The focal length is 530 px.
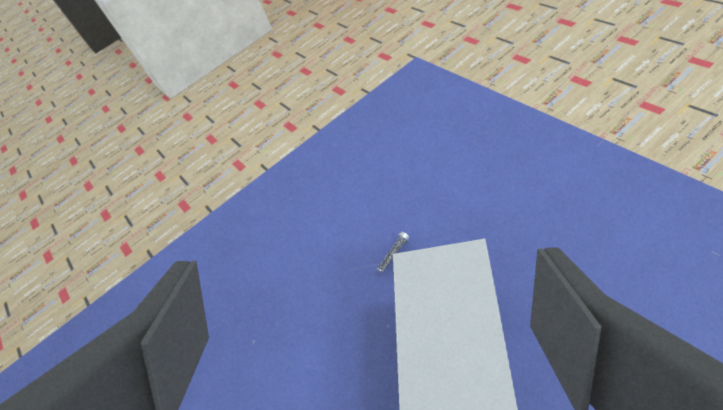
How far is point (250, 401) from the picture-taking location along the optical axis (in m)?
0.313

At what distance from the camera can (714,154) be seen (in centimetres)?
105.6

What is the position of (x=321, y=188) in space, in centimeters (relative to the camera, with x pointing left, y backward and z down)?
(3.1, -41.1, -1.3)

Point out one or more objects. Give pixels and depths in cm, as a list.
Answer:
- block (450, 333): 24.8 cm
- bolt (393, 250): 34.6 cm

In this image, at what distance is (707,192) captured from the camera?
0.314 meters

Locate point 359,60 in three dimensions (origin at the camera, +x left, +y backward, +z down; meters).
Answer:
(0.005, -1.633, -0.443)

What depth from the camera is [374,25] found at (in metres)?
1.737

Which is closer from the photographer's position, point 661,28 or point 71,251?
point 661,28

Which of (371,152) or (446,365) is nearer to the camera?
(446,365)

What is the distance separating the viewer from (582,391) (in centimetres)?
10.7

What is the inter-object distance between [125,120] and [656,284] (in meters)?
1.824

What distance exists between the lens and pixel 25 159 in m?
1.836

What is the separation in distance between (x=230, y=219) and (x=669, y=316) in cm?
30.2

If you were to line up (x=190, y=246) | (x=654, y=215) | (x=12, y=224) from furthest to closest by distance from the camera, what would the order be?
(x=12, y=224) > (x=190, y=246) > (x=654, y=215)

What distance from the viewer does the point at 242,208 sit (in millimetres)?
423

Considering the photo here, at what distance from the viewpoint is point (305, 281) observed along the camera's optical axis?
0.358 metres

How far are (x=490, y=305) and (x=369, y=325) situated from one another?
3.73 inches

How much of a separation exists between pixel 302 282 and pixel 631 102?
1106 millimetres
